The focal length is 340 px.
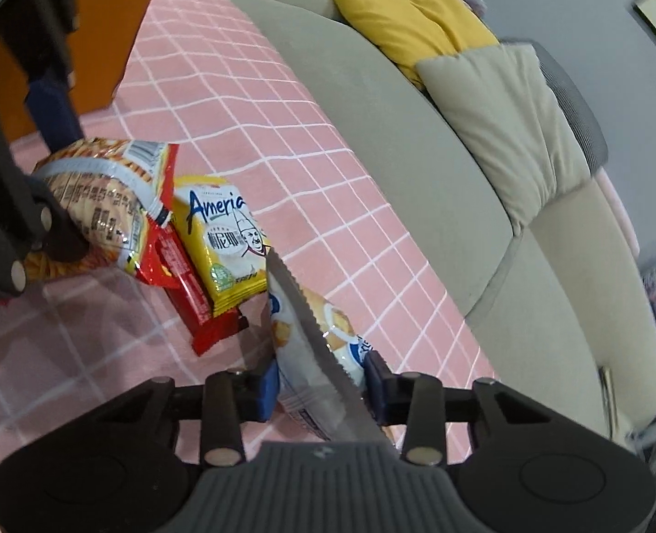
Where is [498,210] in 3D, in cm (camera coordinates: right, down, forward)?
(34.9, -11.6, 63.9)

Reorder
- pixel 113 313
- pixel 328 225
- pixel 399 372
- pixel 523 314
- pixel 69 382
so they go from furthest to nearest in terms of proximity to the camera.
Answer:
pixel 523 314, pixel 328 225, pixel 399 372, pixel 113 313, pixel 69 382

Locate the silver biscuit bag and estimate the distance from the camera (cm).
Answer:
[316,334], 11.9 cm

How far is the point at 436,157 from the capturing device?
0.532 m

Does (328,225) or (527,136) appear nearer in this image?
(328,225)

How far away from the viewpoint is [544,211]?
812 millimetres

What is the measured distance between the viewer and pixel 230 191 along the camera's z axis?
20.5cm

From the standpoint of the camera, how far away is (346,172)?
340 millimetres

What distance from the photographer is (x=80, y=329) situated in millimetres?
131

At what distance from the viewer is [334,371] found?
113 millimetres

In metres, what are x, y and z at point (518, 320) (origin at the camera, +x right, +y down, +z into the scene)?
(0.296, 0.082, 0.472)

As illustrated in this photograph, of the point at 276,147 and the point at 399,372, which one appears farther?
the point at 276,147

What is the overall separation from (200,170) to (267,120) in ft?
0.361

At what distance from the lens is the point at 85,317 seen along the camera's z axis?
0.443 ft

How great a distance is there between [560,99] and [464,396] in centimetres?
103.5

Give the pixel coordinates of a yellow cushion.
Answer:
[416, 18]

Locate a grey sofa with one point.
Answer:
(420, 119)

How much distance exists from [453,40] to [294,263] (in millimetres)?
834

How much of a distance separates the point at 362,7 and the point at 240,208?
31.27 inches

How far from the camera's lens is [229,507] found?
4.1 centimetres
